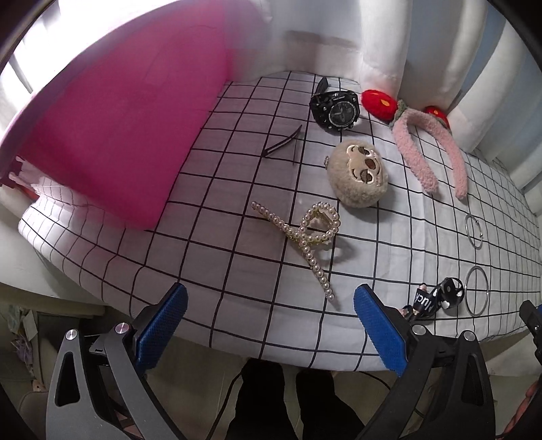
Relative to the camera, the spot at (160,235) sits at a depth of 202 mm.
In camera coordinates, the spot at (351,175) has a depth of 184 mm.
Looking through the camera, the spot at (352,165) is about 185 mm away.
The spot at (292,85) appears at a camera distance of 294 mm.
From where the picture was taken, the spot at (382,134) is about 254 mm away.
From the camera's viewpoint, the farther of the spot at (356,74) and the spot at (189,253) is the spot at (356,74).
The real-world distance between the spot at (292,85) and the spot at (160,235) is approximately 308 mm.
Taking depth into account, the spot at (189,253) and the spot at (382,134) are 302 mm apart.
